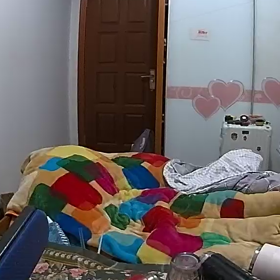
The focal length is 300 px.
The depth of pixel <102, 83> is 10.1 ft.
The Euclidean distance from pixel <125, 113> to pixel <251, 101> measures 4.3 ft.
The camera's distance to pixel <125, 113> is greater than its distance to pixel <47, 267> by 7.7 ft.
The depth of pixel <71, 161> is 3.8 ft.
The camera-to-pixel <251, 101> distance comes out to 7.5 ft.
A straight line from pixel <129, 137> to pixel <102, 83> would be 2.1 ft long.
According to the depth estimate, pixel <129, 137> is 10.3 ft from the camera.
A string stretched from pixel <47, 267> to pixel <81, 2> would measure 9.4 ft.
